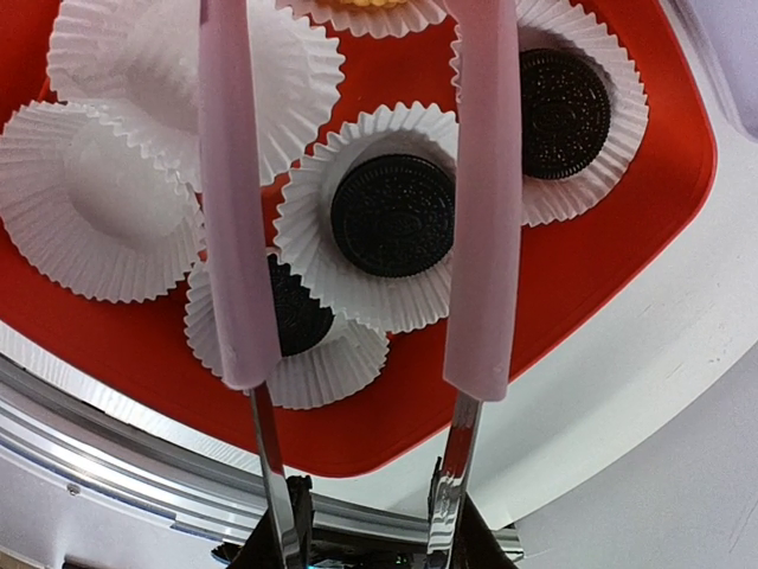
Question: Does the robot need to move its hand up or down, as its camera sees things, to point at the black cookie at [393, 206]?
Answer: Up.

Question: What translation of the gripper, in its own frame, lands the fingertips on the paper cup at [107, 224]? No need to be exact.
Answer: Left 10 centimetres; up 5 centimetres; forward 7 centimetres.

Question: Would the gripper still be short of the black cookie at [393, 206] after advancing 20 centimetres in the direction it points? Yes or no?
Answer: No.

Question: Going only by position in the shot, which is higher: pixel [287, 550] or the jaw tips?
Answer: The jaw tips.

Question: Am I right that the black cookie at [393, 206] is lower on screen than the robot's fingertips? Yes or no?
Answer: No.

